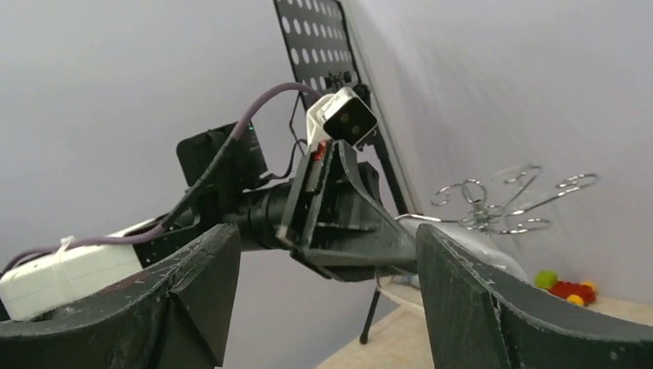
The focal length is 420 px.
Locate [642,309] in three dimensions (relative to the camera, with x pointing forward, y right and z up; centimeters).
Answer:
(70.7, 54.2, -21.5)

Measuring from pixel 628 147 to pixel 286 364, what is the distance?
78.3cm

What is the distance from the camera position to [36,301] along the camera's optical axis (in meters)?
0.434

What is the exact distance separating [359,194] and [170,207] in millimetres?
619

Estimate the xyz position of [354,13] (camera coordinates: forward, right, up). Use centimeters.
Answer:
(102.7, 7.0, 42.3)

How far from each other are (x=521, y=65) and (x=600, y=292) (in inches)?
17.88

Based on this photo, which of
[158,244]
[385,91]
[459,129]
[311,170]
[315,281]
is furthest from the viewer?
[385,91]

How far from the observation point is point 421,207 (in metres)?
1.116

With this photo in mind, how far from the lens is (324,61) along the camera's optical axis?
69.8cm

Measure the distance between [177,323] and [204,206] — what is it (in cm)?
30.3

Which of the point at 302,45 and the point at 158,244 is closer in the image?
the point at 158,244

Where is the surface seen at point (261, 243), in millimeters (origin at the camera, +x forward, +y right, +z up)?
(371, -57, -51)

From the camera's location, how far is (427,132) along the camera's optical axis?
3.259 ft

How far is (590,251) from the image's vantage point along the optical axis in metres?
0.773

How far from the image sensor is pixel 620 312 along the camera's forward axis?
0.719 meters

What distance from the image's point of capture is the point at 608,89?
63.7 centimetres

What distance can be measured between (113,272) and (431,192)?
31.68 inches

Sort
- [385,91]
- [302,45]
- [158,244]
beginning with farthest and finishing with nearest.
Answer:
[385,91] > [302,45] > [158,244]

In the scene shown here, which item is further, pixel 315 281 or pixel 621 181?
pixel 315 281

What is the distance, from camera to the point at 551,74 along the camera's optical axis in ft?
2.300

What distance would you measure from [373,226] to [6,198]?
702mm

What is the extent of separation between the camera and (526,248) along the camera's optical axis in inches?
35.01

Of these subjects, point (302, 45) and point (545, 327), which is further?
point (302, 45)
